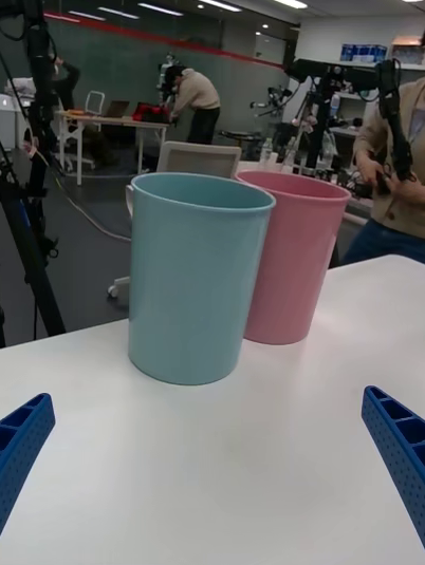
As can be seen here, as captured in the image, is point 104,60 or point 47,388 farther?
point 104,60

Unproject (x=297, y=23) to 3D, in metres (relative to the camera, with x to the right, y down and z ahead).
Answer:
(1.186, -3.612, 5.771)

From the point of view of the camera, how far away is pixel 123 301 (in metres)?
2.316

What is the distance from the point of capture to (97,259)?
2.756m

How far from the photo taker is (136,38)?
5.126 meters

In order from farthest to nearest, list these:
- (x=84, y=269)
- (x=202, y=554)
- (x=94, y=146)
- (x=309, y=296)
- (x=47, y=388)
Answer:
1. (x=94, y=146)
2. (x=84, y=269)
3. (x=309, y=296)
4. (x=47, y=388)
5. (x=202, y=554)

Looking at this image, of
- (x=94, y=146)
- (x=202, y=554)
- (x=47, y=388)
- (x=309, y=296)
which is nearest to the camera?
(x=202, y=554)

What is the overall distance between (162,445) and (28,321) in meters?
1.707

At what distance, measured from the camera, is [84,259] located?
2.703 metres

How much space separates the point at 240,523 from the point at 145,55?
19.092 feet

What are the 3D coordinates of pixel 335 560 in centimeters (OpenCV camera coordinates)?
(9.3, 20.9, 30.8)

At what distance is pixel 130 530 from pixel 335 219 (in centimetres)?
38.9

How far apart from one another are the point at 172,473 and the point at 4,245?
8.382ft

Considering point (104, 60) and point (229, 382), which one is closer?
point (229, 382)

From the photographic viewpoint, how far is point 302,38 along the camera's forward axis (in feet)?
19.107

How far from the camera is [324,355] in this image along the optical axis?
563 millimetres

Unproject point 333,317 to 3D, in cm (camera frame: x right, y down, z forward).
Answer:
(19.6, 5.7, 67.4)

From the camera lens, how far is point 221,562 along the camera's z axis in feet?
0.955

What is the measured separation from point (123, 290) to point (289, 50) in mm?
5141

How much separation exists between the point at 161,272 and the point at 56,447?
181mm

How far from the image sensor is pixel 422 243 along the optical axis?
1319 mm

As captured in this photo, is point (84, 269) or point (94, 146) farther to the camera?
point (94, 146)

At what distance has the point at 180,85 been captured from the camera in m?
3.963
